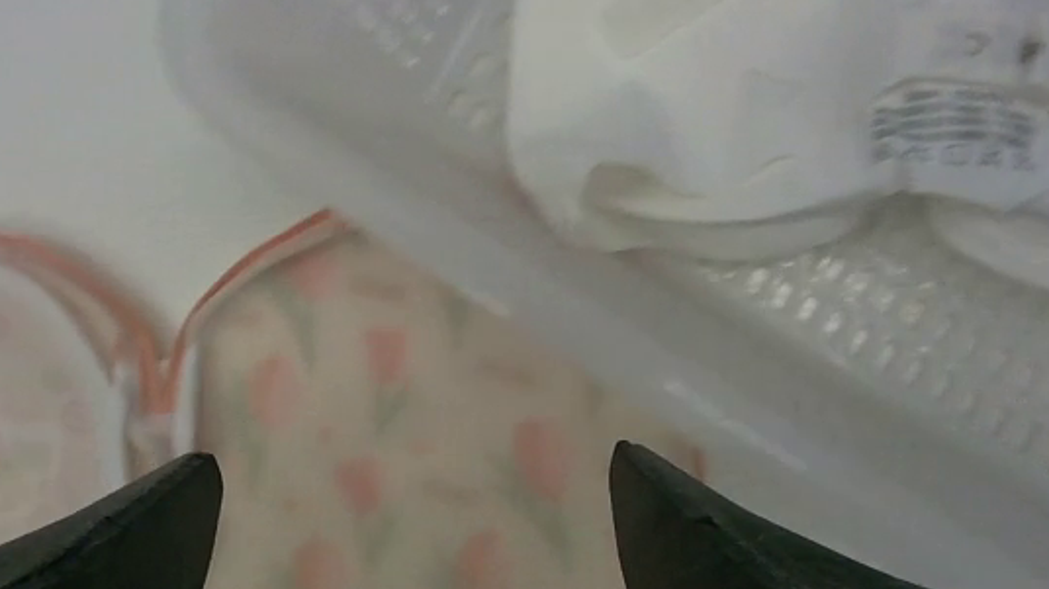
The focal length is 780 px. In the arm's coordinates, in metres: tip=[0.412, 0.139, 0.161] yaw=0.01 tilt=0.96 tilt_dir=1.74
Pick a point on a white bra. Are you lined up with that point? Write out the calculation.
White bra: pixel (750, 67)
Where the gripper would land if lowered vertically: (509, 443)
Gap right in the picture ≈ 0.078 m
Gap up in the picture ≈ 0.109 m
Picture right, in the arm's axes = (cos(yaw), sin(yaw)) = (cos(0.01), sin(0.01)) = (1.000, 0.010)
Picture up, in the arm's axes = (-sin(yaw), cos(yaw)) = (-0.010, 1.000)
Move = gap right × picture right + gap up × picture up = 0.078 × (1.000, 0.010) + 0.109 × (-0.010, 1.000) = (0.077, 0.110) m
Target = tip + move = (0.412, 0.139) + (0.077, 0.110) = (0.489, 0.249) m
Length of the move = √(0.077² + 0.110²) = 0.134 m
Lined up (within 0.02 m)? 0.134 ≥ 0.02, so no
